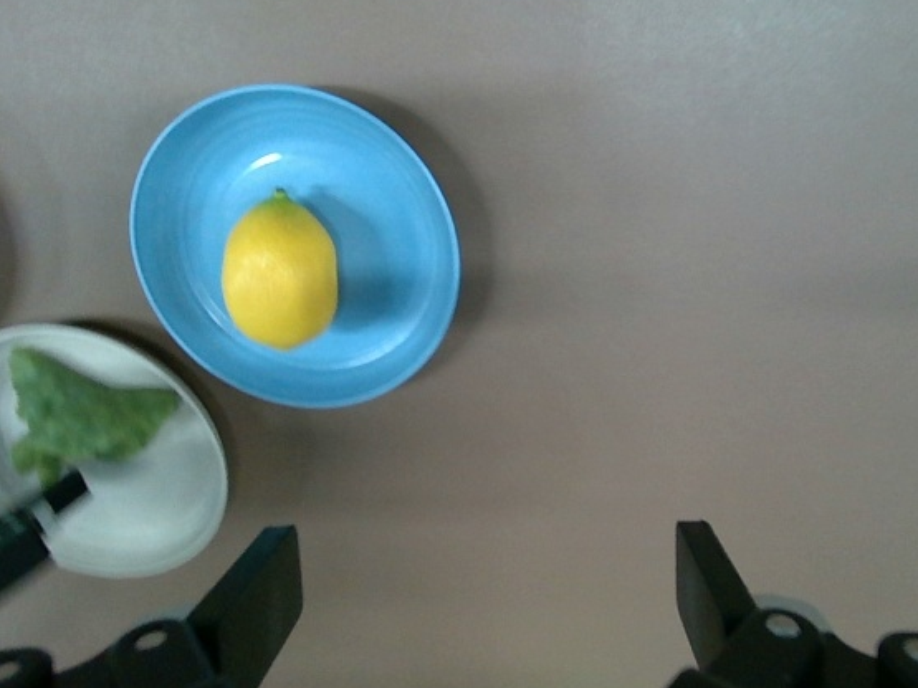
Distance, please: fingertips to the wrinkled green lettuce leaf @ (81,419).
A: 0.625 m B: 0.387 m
B
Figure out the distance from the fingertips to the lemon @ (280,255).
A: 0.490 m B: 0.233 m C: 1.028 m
B
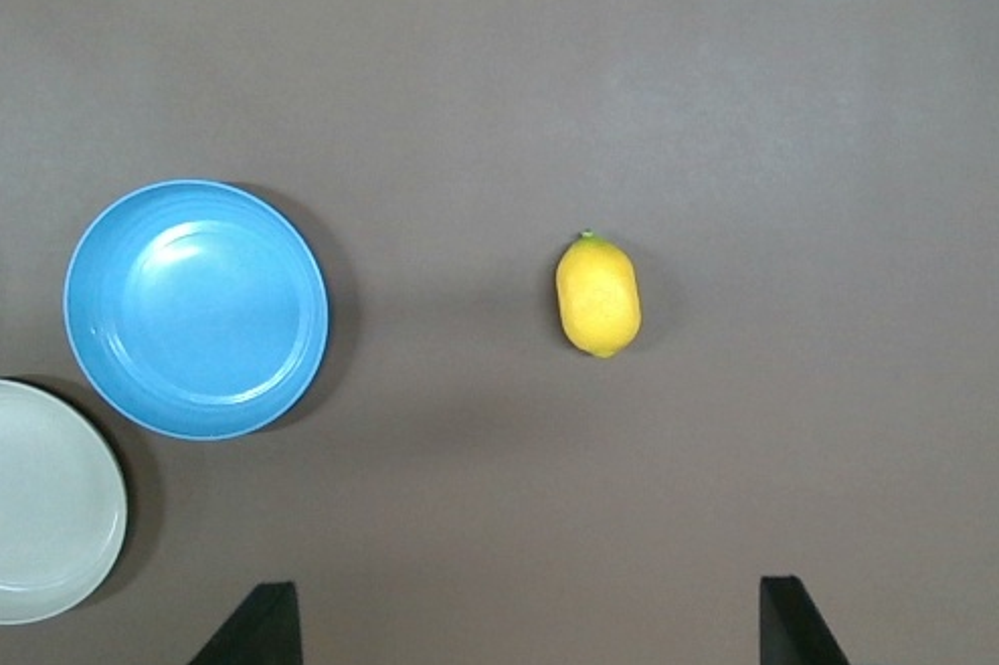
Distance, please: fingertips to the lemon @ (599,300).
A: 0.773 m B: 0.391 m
B
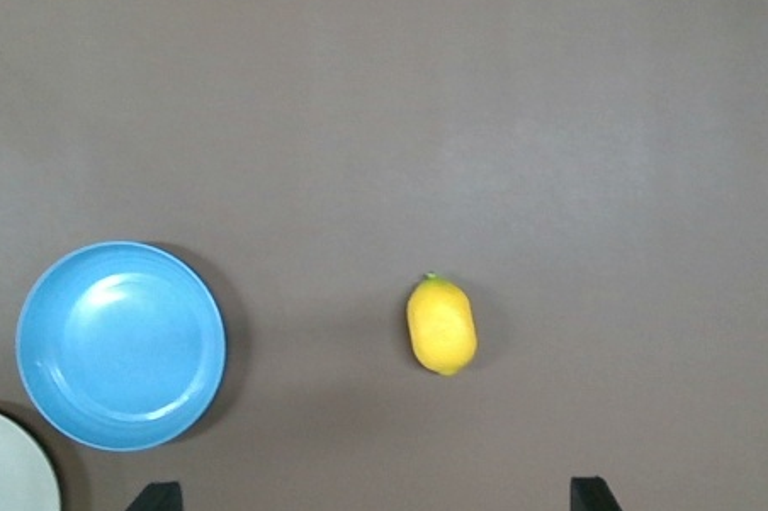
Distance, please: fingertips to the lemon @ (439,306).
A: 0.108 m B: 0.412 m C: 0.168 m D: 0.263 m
B
